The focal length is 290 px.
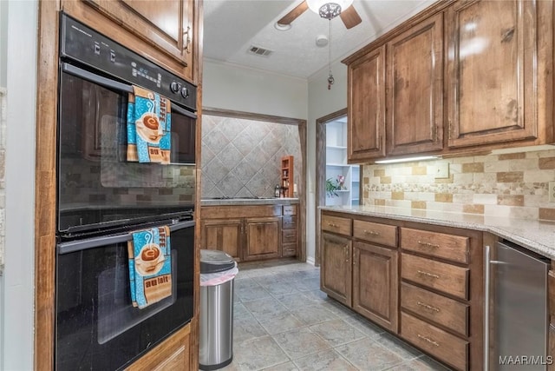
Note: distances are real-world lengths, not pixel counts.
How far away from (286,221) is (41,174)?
3.70 meters

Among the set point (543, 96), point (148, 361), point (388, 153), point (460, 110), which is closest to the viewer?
point (148, 361)

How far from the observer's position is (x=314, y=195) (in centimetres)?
421

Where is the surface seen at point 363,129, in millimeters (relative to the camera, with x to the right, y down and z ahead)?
(812, -522, 2713)

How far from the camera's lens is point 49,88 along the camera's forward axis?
75cm

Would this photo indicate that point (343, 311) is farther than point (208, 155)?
No

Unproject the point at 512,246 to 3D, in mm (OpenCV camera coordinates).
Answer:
(1072, 277, 1318)

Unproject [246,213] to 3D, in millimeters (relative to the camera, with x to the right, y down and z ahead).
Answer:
(-430, 387, 4027)

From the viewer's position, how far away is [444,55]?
6.64 ft

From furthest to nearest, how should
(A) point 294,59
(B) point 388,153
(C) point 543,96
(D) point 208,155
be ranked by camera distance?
(D) point 208,155 → (A) point 294,59 → (B) point 388,153 → (C) point 543,96

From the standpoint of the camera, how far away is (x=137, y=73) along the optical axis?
99cm

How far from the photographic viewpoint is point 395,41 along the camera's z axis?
2.38 meters

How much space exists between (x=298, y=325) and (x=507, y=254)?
154 cm

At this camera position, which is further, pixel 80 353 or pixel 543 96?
pixel 543 96

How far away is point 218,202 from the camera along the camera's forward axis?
3.83m

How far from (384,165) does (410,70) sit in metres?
1.00

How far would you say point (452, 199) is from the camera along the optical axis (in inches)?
90.8

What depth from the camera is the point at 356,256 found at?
7.75 ft

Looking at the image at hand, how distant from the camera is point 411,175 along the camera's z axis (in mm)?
2674

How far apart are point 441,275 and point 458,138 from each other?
3.02 ft

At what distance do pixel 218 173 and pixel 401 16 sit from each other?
125 inches

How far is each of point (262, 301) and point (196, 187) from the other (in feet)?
6.11

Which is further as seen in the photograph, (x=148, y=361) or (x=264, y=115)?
(x=264, y=115)
